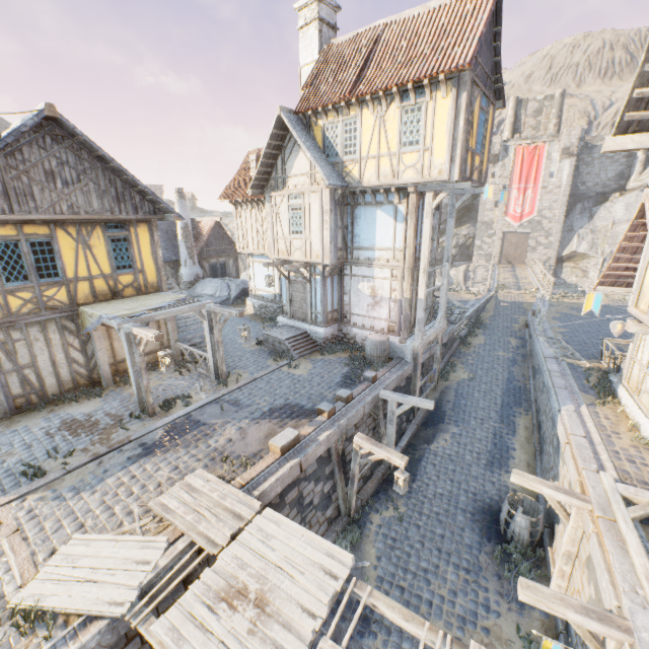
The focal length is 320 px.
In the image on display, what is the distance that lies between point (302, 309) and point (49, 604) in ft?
40.4

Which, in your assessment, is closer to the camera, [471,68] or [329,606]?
[329,606]

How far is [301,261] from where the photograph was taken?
1476 centimetres

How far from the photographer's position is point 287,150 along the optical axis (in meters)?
14.1

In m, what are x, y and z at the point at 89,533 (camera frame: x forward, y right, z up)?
(6.34, -4.59, -4.09)

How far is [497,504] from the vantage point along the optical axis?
10.7 metres

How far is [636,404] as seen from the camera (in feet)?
31.8

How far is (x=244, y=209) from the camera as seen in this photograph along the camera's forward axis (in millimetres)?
18547

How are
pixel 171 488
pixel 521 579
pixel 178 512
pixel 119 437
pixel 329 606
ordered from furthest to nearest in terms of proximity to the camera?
pixel 119 437 > pixel 171 488 > pixel 178 512 > pixel 521 579 > pixel 329 606

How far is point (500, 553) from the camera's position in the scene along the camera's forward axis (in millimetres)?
9125

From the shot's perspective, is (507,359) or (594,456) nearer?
(594,456)

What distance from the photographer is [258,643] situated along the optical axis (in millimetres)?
4430

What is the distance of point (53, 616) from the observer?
5.01m

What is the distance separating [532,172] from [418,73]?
35809mm

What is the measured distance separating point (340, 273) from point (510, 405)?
9.89m

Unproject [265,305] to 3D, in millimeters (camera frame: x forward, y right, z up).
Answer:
(20094, -3673, 1162)

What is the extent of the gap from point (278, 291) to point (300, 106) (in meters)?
9.37

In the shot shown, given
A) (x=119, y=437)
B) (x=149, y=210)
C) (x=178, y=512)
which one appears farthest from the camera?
(x=149, y=210)

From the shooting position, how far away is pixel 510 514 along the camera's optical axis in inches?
390

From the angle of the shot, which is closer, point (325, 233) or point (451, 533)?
point (451, 533)

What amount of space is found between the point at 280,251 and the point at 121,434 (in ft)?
32.5

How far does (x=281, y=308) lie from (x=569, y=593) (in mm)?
14114

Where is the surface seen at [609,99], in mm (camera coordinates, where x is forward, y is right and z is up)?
(67000, 58939, 46377)
